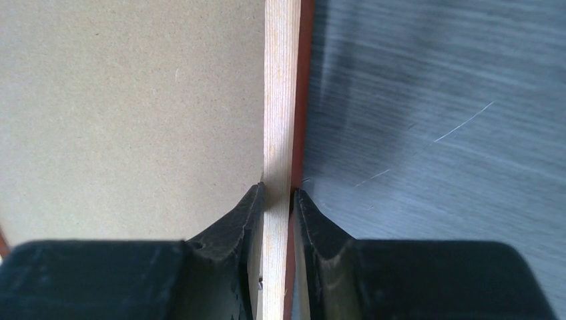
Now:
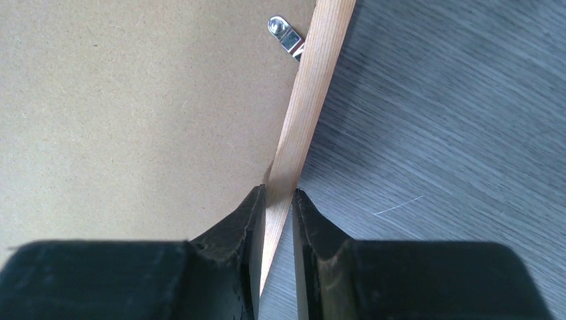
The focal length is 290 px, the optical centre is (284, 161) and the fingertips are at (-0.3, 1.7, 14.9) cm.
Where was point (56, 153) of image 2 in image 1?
[89, 148]
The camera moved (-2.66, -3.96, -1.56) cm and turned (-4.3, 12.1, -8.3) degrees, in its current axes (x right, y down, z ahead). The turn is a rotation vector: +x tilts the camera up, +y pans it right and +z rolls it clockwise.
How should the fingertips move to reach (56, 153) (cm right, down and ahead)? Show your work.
Same point in image 1: (89, 148)
Lens distortion: small
With the camera's turn undone = (89, 148) rotated by (4.3, -12.1, 8.3) degrees = (-13, 82)
Shift in y = 82 - 153 = -71 px
Pixels from centre = 82 - 161 = -79 px
Depth = (focal length * move down - pixels from centre * move ahead) / shift = (290 * (-3.96) - (-79) * (-1.56)) / (-71) = (-1148.4 - 123.24) / (-71) = -1271.64 / (-71) = 17.9 cm
Right of the camera ≈ -14.3 cm
Down from the camera ≈ -0.5 cm
From the fingertips = (right, down, depth) - fingertips = (-14.3, -0.5, 17.9) - (-0.3, 1.7, 14.9) = (-14.0, -2.2, 3.0) cm
Between the fingers? no
